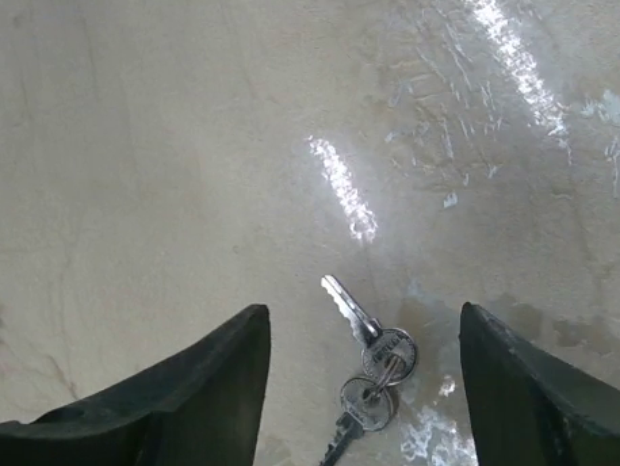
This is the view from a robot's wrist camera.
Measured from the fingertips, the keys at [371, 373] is 42 millimetres away.
